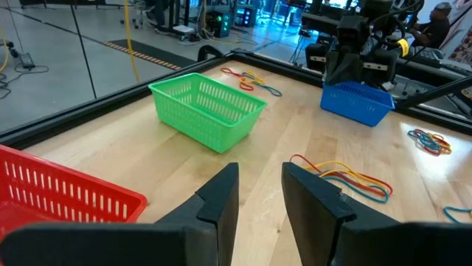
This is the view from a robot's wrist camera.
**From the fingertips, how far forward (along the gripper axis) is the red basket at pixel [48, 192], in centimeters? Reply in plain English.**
Projected onto the approach axis, the distance from the fingertips to the red basket at pixel [48, 192] comes to 7.7 cm.

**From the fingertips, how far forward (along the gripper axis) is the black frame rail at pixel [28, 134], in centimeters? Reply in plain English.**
Projected onto the approach axis, the distance from the fingertips to the black frame rail at pixel [28, 134] comes to 16.9 cm.

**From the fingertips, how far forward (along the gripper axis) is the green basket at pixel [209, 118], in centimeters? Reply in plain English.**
Projected onto the approach axis, the distance from the fingertips to the green basket at pixel [209, 118] comes to 20.2 cm.

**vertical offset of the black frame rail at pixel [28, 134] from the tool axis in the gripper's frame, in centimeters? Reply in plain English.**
The up/down move of the end effector in its own frame that lines it up with the black frame rail at pixel [28, 134] is 4.0 cm down.

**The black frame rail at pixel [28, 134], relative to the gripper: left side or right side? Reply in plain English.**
The black frame rail at pixel [28, 134] is positioned to the gripper's left.

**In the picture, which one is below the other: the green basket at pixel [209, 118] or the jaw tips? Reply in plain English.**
The jaw tips appear below the green basket at pixel [209, 118] in the picture.

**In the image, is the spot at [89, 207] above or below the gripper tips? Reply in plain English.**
In the image, the spot at [89, 207] is below the gripper tips.

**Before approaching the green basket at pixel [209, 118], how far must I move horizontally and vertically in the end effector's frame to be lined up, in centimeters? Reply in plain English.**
To line the gripper up with the green basket at pixel [209, 118] in its own frame, it should move 4.8 cm left and 3.0 cm down.

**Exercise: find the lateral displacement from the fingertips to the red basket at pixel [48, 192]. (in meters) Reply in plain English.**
The TCP must translate sideways to align with the red basket at pixel [48, 192], by 0.173 m left.

